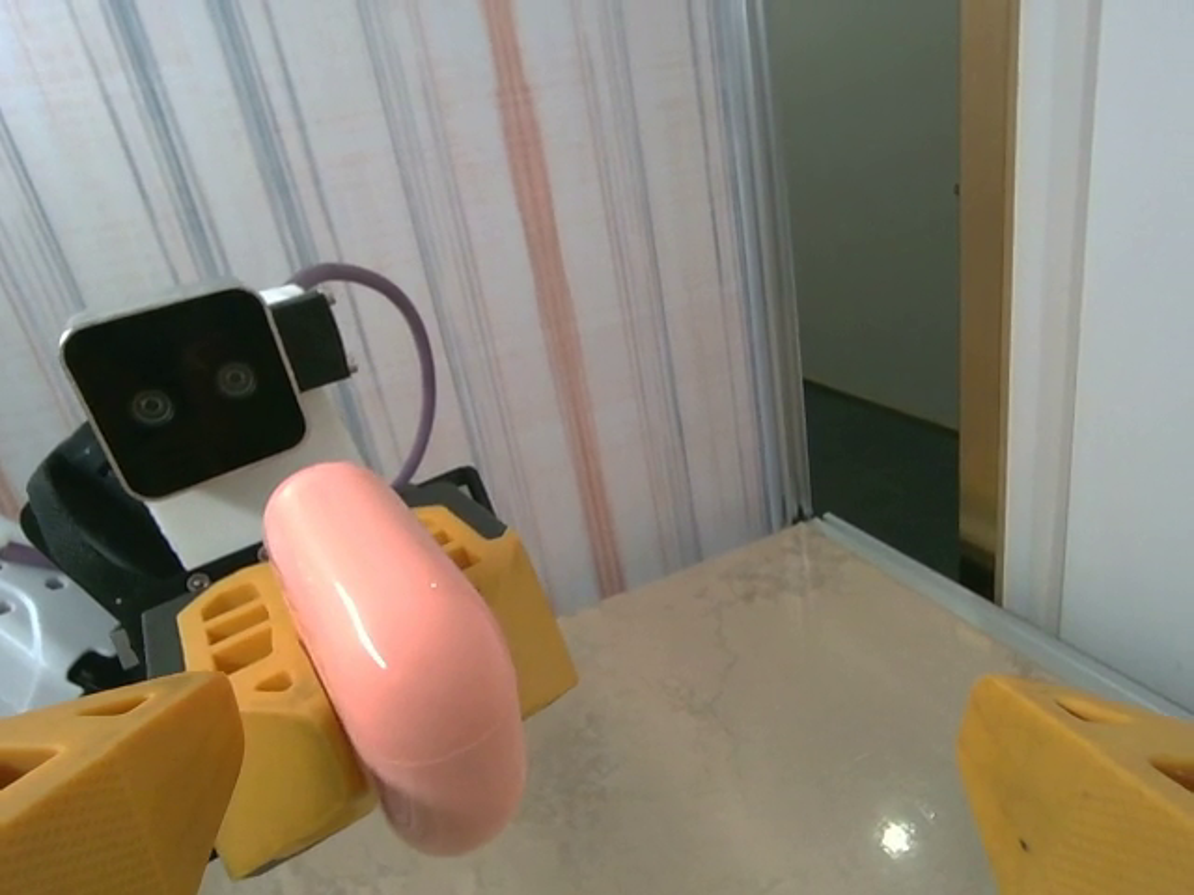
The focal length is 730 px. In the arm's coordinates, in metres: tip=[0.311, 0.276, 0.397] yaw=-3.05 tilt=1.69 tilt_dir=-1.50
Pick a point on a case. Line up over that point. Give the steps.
Case: at (402, 672)
Going straight down, the gripper lands: below the image
Error right in the image ≈ -0.022 m
Error up in the image ≈ -0.005 m (as if seen from straight overhead; perspective puts the point's pixel above the landing spot)
Image right, in the arm's axes = (cos(yaw), sin(yaw)) = (cos(-3.05), sin(-3.05)) = (-0.996, -0.091)
Image up, in the arm's axes = (-sin(yaw), cos(yaw)) = (0.091, -0.996)
Move = error right × image right + error up × image up = -0.022 × (-0.996, -0.091) + (-0.005) × (0.091, -0.996) = (0.021, 0.007) m
Target = tip + move = (0.311, 0.276) + (0.021, 0.007) = (0.332, 0.283) m
Length of the move = √(0.021² + 0.007²) = 0.022 m
Already lined up (within 0.02 m)? 0.022 ≥ 0.02, so no
